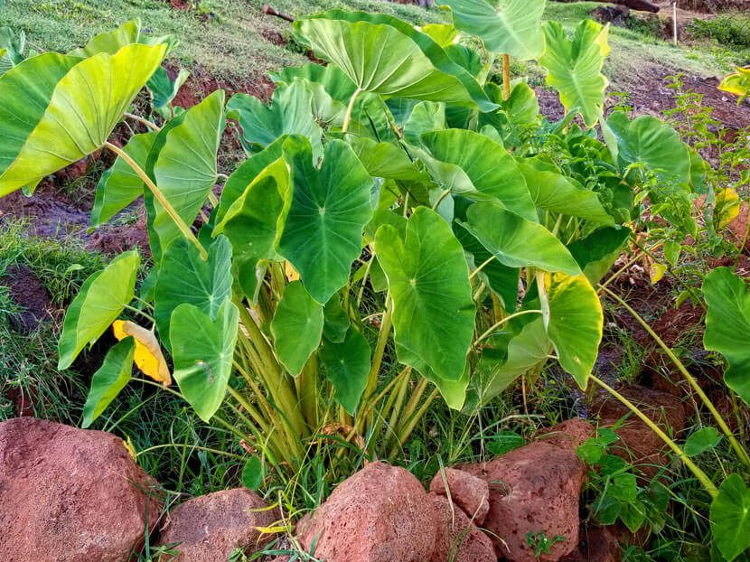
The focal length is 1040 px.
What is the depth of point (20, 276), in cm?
307.3
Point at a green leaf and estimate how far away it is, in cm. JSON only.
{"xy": [48, 118], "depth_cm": 190.5}
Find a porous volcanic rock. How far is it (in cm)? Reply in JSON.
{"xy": [31, 521], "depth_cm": 219.9}
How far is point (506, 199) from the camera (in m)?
2.128
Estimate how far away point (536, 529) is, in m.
2.246
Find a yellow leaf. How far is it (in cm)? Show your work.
Position in the image: (145, 351)
Edges: (124, 322), (169, 383)
Apparent span = √((169 − 124)² + (383 − 322)²) = 76 px
Physical span ≈ 16.7 cm
Distance from the camera = focal length × physical span / apparent span = 1040 × 16.7 / 76 = 228.5 cm
